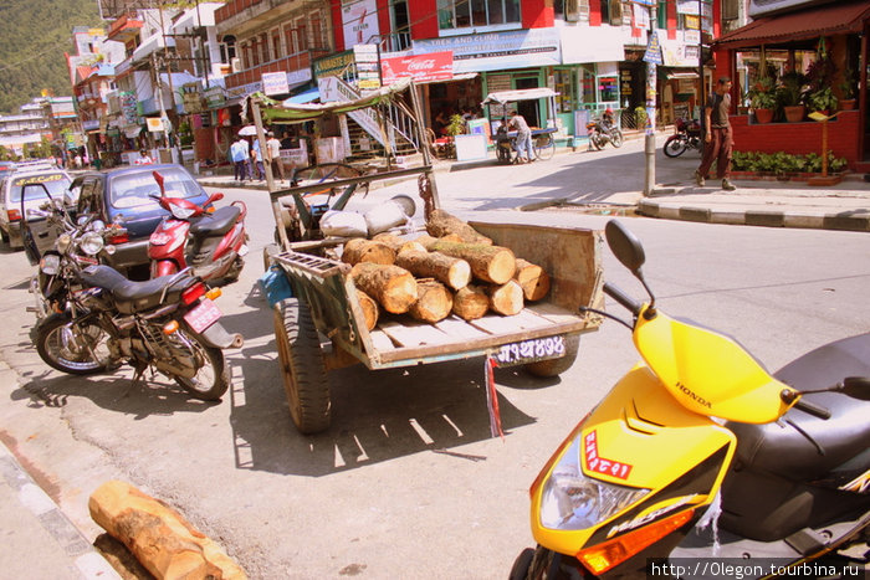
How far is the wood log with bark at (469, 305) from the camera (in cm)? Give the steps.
Opposite edges: (452, 302), (489, 302)
True size ≈ 23.7 cm
Size in the image = 489 − 452 = 37 px
Focal length ≈ 670 px
Distance = focal length × true size ÷ size in the image = 670 × 23.7 ÷ 37 = 429.2 cm
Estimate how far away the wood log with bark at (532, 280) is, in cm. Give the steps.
Opposite edges: (517, 258), (539, 300)
True size ≈ 31.7 cm
Size in the image = √((539 − 517)² + (300 − 258)²) = 47 px
Distance = focal length × true size ÷ size in the image = 670 × 31.7 ÷ 47 = 451.9 cm
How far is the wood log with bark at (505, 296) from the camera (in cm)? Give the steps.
Opposite edges: (511, 280), (511, 316)
True size ≈ 23.2 cm
Size in the image = 316 − 280 = 36 px
Distance = focal length × true size ÷ size in the image = 670 × 23.2 ÷ 36 = 431.8 cm
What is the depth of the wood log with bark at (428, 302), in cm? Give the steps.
Opposite edges: (431, 279), (431, 324)
True size ≈ 28.9 cm
Size in the image = 324 − 279 = 45 px
Distance = focal length × true size ÷ size in the image = 670 × 28.9 ÷ 45 = 430.3 cm
